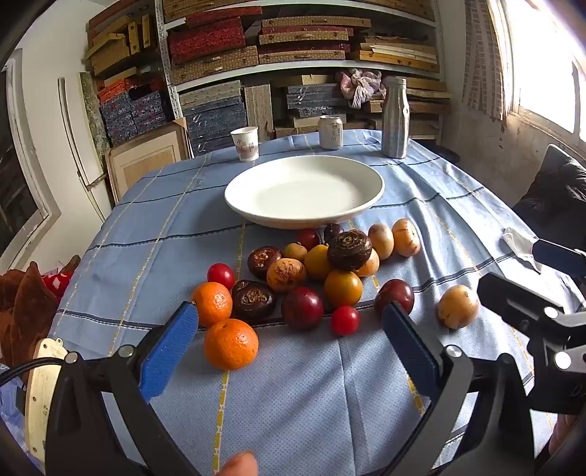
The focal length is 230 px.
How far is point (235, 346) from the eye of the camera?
0.518ft

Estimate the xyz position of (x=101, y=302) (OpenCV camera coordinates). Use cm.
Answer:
(-28.2, 9.1, 24.0)

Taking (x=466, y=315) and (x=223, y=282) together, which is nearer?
(x=466, y=315)

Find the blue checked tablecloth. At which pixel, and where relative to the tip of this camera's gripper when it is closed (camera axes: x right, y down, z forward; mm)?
(154, 234), offset (-243, -46, 223)

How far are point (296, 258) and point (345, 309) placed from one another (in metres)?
0.087

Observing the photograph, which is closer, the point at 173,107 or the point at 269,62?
the point at 269,62

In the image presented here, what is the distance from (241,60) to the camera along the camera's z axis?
0.983 meters

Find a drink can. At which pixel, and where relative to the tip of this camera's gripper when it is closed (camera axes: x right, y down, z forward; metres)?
(330,132), offset (0.109, -0.321, 0.406)

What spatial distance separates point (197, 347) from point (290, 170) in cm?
36.9

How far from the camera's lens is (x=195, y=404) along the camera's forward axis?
14.6 cm

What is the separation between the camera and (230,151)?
2.085 feet

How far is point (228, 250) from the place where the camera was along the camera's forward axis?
0.302 meters

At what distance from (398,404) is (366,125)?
1.590 meters

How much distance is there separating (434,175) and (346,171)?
217mm

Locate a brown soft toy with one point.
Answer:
(26,304)

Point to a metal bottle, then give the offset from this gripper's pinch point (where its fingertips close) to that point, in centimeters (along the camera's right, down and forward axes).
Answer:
[395, 117], offset (25.6, -33.5, 31.4)

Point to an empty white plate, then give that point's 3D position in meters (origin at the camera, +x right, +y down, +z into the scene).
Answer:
[304,190], at (0.026, -0.088, 0.389)

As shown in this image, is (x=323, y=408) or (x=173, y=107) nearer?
(x=323, y=408)

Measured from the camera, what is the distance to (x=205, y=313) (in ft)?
0.624

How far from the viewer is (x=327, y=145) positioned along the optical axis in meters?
0.565

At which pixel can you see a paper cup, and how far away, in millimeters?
(245, 144), 534 millimeters

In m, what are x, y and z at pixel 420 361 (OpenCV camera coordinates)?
(0.051, 0.047, 0.067)

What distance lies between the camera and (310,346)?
0.616 feet
